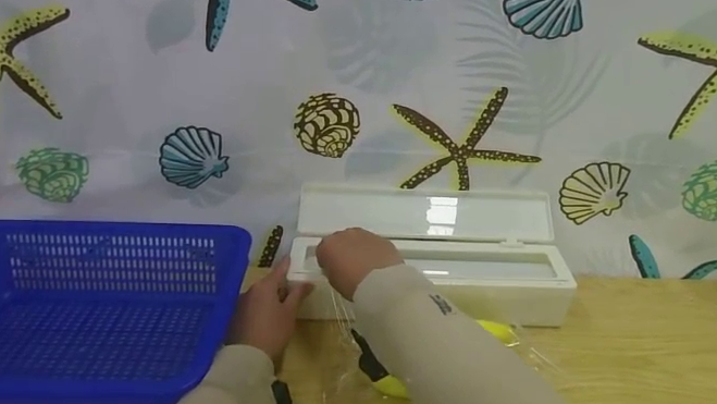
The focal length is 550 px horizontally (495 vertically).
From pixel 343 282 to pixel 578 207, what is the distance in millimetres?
388

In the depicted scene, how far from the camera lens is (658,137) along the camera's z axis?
0.661 meters

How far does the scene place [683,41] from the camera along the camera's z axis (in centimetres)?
58.7

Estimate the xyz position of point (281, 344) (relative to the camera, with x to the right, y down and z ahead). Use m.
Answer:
(-0.080, 0.164, 0.589)

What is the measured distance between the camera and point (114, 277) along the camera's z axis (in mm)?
706

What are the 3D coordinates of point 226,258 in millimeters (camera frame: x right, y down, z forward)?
(-150, 71, 637)

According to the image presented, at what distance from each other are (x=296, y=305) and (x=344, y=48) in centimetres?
32.3

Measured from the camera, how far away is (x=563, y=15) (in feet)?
1.900

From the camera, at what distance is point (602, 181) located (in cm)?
71.5

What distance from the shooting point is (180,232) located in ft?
2.319

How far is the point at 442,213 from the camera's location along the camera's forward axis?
2085mm

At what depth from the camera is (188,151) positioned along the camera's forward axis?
0.674 meters

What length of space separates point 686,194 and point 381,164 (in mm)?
400

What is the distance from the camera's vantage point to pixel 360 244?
56.7 centimetres

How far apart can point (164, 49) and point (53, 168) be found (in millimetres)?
233

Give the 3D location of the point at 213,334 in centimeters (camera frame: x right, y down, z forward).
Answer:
(-13.7, 13.8, 53.5)
